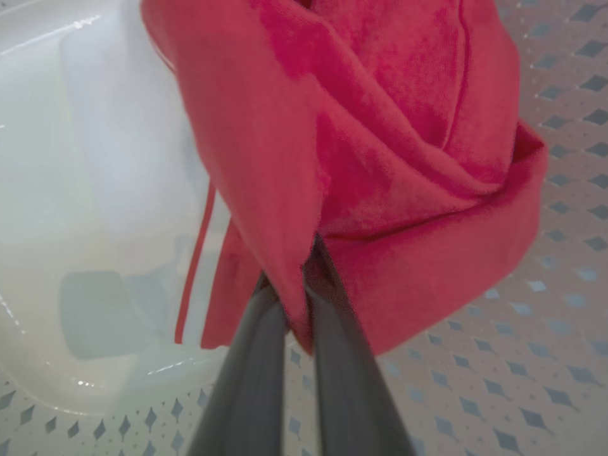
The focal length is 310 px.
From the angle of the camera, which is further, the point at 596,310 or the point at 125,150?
the point at 125,150

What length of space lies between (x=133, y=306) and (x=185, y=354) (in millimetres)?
37

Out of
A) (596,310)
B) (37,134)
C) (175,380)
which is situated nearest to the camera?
(596,310)

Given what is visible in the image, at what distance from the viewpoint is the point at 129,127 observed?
146mm

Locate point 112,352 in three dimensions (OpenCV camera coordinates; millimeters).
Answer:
(-98, 64, 159)

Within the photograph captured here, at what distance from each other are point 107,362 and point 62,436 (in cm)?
3.4

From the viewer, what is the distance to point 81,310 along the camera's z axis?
6.05 inches

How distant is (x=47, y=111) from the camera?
137mm

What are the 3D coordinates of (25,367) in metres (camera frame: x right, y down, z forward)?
(-0.127, 0.064, 0.138)

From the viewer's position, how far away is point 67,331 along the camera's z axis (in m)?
0.151

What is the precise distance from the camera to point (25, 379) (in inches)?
5.38

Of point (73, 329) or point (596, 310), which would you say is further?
point (73, 329)

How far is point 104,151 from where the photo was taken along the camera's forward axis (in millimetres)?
146

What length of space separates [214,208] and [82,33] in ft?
0.319

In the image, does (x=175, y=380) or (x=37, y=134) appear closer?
(x=37, y=134)

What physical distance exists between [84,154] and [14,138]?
3.0cm

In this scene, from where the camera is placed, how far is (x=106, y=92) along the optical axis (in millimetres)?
141

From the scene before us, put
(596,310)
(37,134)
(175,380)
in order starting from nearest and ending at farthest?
(596,310)
(37,134)
(175,380)

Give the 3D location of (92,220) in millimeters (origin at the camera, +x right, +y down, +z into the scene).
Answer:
(-104, -4, 151)

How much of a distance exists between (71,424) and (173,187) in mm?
119

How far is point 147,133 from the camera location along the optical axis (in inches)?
5.86

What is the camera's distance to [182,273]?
0.166 meters
